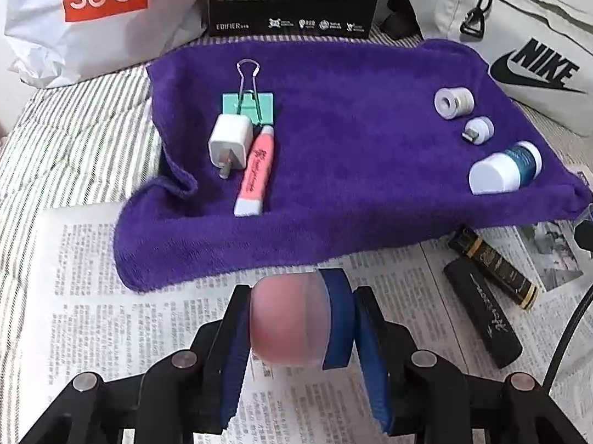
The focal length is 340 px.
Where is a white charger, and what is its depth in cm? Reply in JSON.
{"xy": [231, 142], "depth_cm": 22.0}
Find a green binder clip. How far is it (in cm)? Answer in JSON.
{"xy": [249, 98], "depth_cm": 26.1}
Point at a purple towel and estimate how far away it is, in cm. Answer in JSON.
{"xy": [352, 158], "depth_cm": 25.8}
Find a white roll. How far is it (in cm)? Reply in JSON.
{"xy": [453, 102], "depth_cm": 28.9}
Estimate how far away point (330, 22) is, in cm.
38.2
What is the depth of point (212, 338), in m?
0.09
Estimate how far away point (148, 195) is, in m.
0.18
